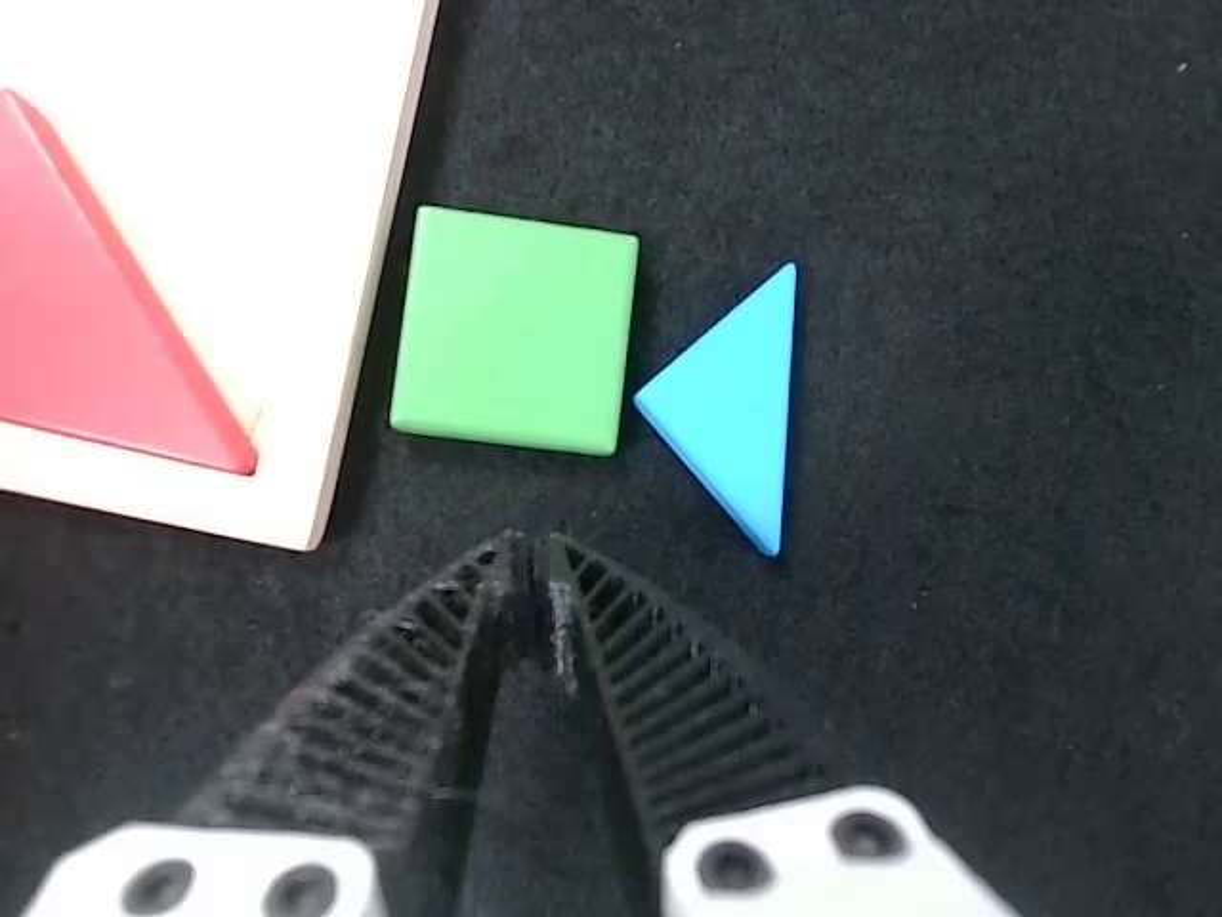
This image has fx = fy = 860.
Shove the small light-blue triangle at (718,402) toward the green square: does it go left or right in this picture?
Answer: left
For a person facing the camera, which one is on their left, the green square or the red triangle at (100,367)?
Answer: the green square
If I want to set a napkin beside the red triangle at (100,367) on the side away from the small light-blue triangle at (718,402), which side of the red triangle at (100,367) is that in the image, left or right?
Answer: left
